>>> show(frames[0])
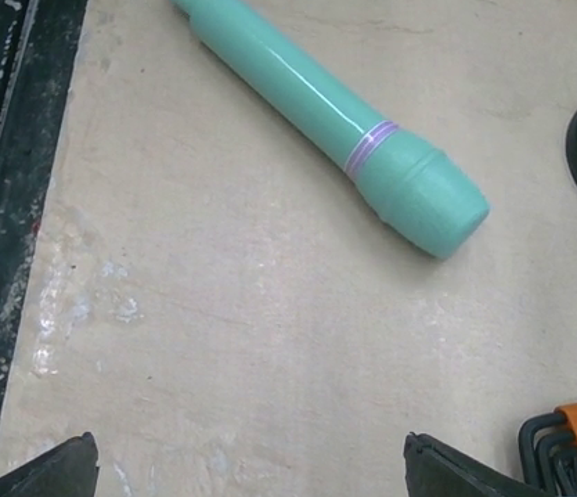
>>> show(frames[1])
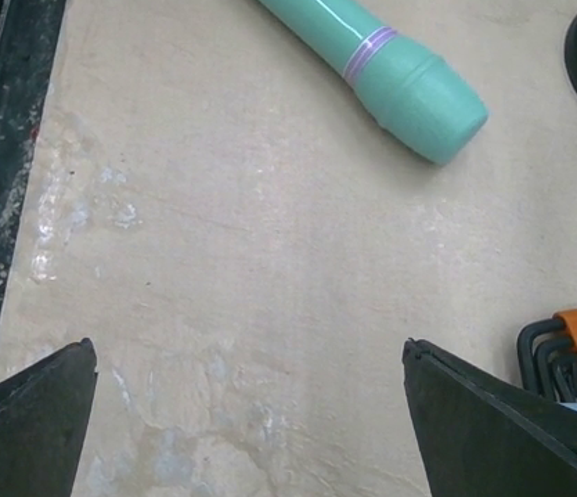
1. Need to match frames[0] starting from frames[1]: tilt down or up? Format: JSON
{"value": "up"}
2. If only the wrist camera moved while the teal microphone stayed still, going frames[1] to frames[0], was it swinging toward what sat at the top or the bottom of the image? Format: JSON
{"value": "the top"}
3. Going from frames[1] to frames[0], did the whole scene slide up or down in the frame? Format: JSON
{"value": "down"}
